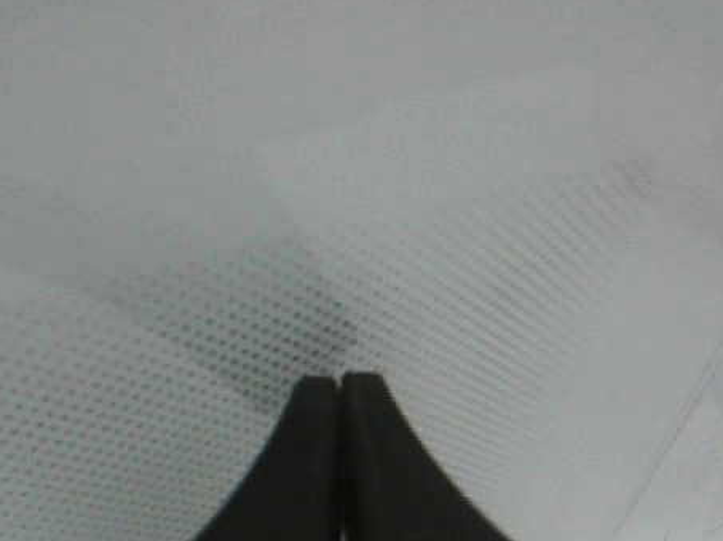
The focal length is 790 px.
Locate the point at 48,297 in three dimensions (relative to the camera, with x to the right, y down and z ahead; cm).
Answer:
(-4.1, 0.3, 10.2)

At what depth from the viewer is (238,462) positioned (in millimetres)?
136

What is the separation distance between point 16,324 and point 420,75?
0.064 meters

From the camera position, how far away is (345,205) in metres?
0.117

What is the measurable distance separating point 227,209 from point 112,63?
1.01 inches

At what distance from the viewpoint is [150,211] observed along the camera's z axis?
102mm

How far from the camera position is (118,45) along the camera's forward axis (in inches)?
3.51

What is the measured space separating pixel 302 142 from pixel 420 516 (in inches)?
2.04

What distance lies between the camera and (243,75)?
0.321 ft

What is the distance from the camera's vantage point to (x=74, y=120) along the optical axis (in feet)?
0.299

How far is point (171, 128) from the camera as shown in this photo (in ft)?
0.319

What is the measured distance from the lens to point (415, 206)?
124 millimetres

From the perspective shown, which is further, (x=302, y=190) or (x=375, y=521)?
(x=302, y=190)

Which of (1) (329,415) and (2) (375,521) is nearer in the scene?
(2) (375,521)

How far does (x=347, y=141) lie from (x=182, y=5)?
3.1cm

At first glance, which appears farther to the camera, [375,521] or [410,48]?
[410,48]

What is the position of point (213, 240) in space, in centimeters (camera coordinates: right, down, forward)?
(-2.1, -0.4, 10.9)

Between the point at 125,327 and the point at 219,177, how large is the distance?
2.5 cm

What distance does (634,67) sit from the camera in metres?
0.130

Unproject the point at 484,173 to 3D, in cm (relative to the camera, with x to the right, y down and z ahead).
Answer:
(2.0, -1.6, 12.7)

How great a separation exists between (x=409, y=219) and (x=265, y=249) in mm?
24
